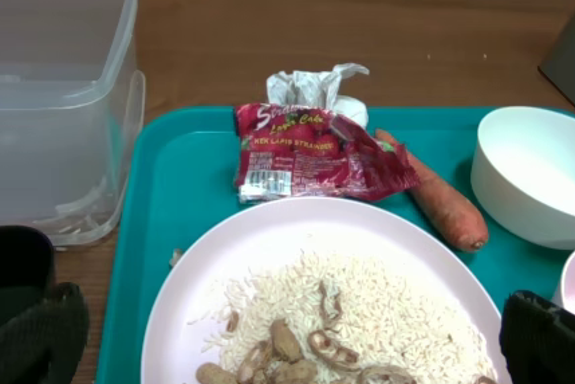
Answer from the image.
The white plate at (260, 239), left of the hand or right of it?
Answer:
left
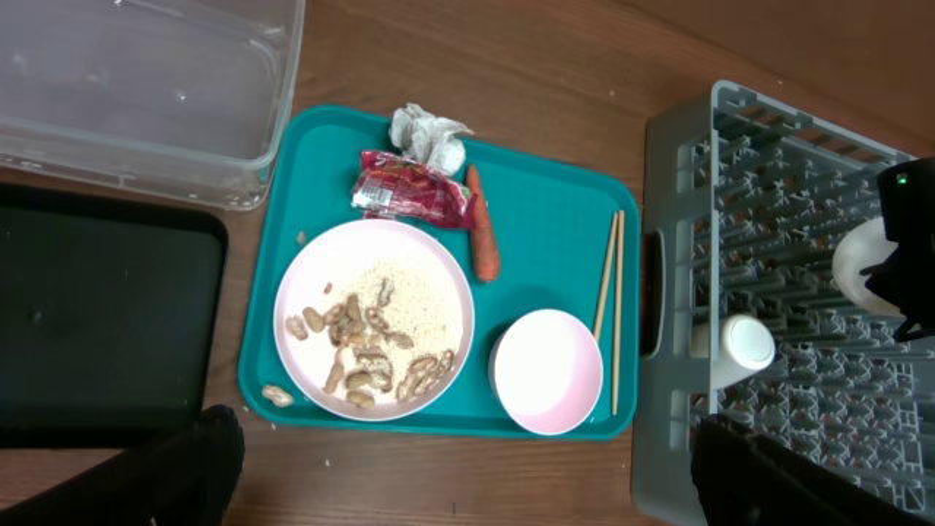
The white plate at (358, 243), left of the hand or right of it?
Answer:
left
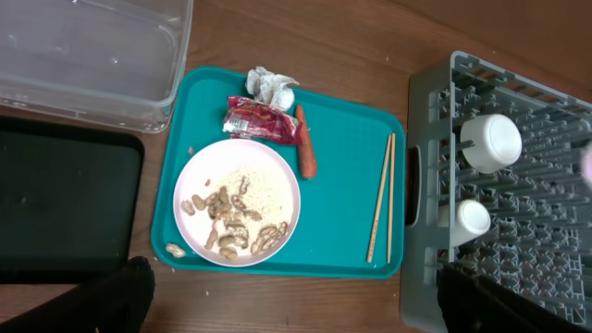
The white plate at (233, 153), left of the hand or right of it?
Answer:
left
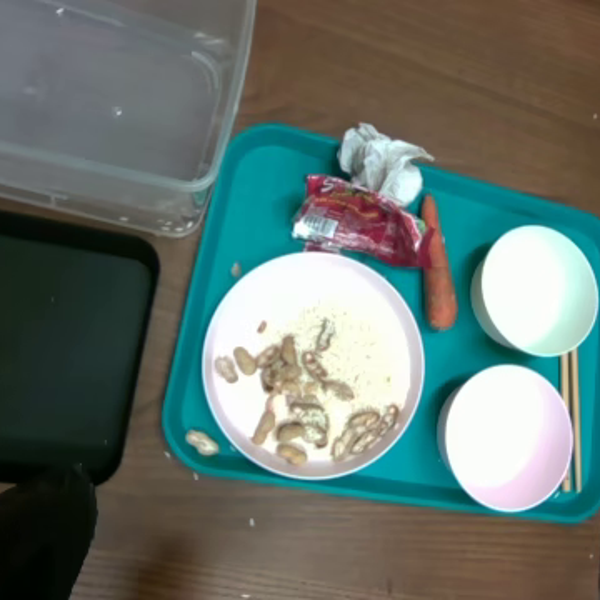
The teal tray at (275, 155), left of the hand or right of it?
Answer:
left
